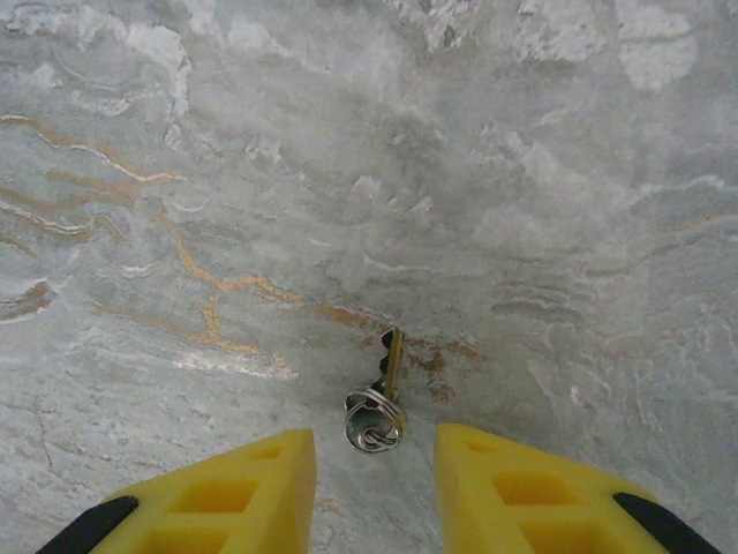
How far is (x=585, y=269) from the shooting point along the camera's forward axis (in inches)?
3.40

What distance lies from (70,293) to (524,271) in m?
0.105

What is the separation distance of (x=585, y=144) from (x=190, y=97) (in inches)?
3.04

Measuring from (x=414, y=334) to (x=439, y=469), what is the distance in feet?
0.089

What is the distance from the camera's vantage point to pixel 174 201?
98 millimetres

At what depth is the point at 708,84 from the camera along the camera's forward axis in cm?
7.5

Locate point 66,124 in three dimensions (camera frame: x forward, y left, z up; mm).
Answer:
(97, 67, 34)

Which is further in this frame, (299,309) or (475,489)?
(299,309)

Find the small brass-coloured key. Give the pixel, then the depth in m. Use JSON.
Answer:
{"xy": [392, 361], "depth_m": 0.098}

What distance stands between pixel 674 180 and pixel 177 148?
0.097 metres

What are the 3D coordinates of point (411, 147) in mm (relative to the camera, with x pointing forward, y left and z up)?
(86, -8, 25)

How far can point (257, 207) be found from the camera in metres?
0.095

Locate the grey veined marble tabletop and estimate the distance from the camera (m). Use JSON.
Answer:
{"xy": [519, 173], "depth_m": 0.084}

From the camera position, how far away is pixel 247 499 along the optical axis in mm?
72

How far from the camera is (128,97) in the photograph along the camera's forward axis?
0.094 m

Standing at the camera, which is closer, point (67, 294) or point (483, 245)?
point (483, 245)

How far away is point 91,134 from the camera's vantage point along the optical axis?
0.318 ft

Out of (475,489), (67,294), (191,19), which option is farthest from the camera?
(67,294)

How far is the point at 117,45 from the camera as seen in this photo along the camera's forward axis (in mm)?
91
